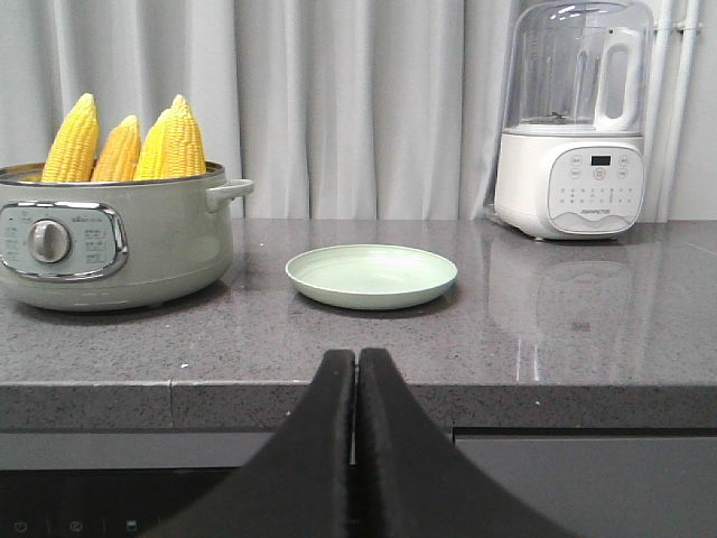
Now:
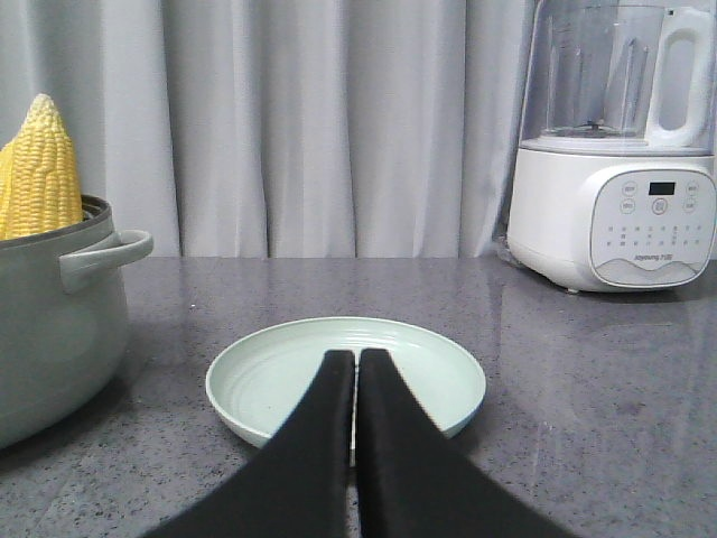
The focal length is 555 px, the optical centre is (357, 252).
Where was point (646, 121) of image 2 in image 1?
[595, 112]
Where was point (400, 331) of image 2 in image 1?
[406, 252]
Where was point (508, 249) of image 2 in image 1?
[495, 213]
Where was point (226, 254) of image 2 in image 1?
[278, 217]
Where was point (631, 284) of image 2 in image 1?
[579, 231]
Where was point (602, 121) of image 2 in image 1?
[565, 112]
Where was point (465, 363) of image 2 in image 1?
[446, 265]
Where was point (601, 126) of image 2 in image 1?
[564, 116]
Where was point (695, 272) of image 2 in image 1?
[628, 223]
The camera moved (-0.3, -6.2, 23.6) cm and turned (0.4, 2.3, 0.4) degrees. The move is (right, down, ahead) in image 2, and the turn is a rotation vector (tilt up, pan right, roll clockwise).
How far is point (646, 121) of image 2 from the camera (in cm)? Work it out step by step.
Match in image 1: (595, 112)
Lens distortion: small
With the camera's turn undone = (595, 112) rotated by (-0.4, -2.3, -0.4) degrees = (568, 117)
Parallax in x = 568 - 646 = -78 px
Pixels from centre = 568 - 357 = 211 px
Depth = (focal length · move right - pixels from centre · move ahead) / parallax = (555 · (-0.3) - 211 · 23.6) / (-78) = (-166.5 - 4979.6) / (-78) = -5146.1 / (-78) = 66.0 cm
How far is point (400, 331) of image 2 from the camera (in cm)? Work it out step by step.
Match in image 1: (406, 252)
Lens distortion: small
With the camera's turn undone = (406, 252) rotated by (-0.4, -2.3, -0.4) degrees = (384, 256)
Parallax in y = 256 - 331 = -75 px
Pixels from centre = 256 - 252 = 4 px
Depth = (focal length · move down - pixels from centre · move ahead) / parallax = (555 · (-6.2) - 4 · 23.6) / (-75) = (-3441 - 94.4) / (-75) = -3535.4 / (-75) = 47.1 cm
